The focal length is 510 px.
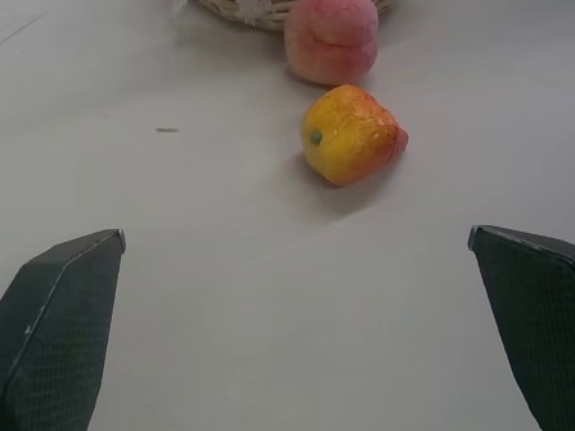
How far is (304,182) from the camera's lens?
0.904 feet

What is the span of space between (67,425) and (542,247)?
0.251 ft

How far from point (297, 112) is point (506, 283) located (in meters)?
0.227

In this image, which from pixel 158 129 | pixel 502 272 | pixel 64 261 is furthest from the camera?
pixel 158 129

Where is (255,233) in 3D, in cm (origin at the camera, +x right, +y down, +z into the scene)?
(-1.6, 0.9, 25.2)

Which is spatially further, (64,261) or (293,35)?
(293,35)

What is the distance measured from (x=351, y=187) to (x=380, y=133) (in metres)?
0.034

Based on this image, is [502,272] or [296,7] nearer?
[502,272]

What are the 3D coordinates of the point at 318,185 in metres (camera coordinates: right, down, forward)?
(0.016, -0.016, 0.275)

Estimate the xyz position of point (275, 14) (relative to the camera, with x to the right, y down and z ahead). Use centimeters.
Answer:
(-0.8, -13.7, 34.3)

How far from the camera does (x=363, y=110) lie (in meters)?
0.263

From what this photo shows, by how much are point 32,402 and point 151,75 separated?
28.4 cm

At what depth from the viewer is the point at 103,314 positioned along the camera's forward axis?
0.277 feet

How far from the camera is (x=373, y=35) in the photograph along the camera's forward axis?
0.305 m

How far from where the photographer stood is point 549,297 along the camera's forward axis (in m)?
0.081

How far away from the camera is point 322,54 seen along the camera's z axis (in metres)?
0.308

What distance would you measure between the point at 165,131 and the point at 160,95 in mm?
31

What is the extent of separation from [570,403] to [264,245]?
0.180 m

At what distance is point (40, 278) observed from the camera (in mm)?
69

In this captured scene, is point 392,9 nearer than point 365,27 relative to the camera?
No

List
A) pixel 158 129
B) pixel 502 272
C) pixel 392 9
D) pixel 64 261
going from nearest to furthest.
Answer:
pixel 64 261, pixel 502 272, pixel 158 129, pixel 392 9

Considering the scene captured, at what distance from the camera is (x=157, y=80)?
0.311m

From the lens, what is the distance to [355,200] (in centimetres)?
27.2
